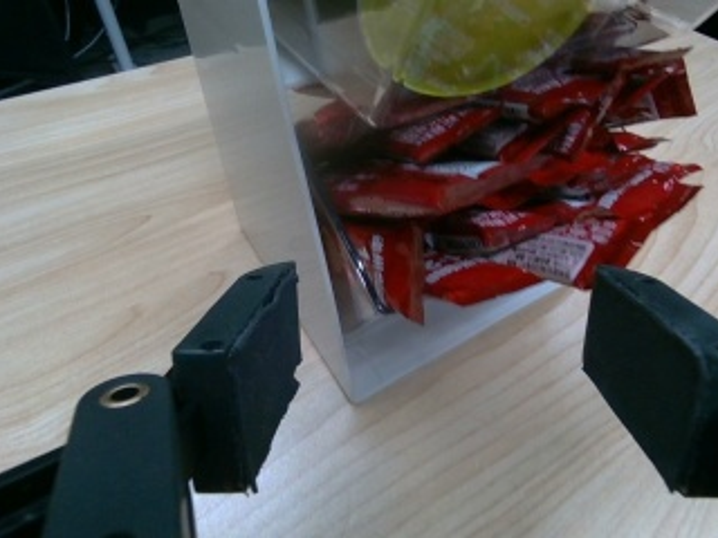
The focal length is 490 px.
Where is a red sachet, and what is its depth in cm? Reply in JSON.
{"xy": [465, 281], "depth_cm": 12.8}
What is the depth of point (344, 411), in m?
0.204
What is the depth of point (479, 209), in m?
0.146
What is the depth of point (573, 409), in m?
0.209
